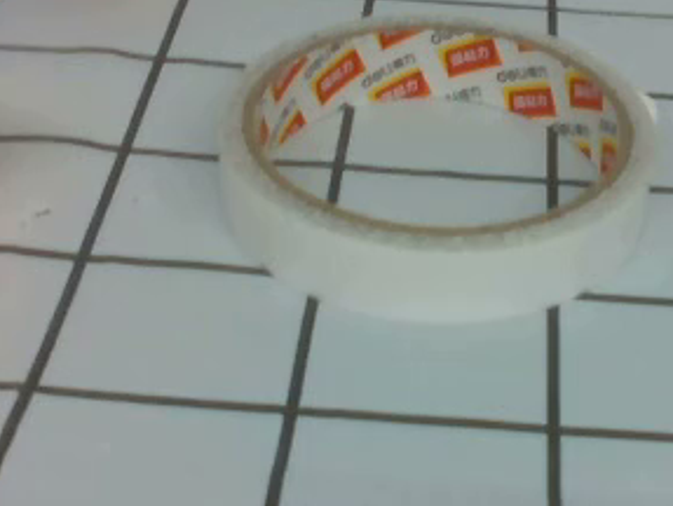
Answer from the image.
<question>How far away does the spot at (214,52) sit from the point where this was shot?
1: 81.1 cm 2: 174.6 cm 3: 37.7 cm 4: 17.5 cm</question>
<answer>3</answer>
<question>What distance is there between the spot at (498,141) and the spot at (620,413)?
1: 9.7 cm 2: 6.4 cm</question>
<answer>1</answer>
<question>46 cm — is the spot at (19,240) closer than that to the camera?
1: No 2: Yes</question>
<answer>2</answer>
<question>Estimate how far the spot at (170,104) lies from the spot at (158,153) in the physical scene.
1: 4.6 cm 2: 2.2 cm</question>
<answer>2</answer>
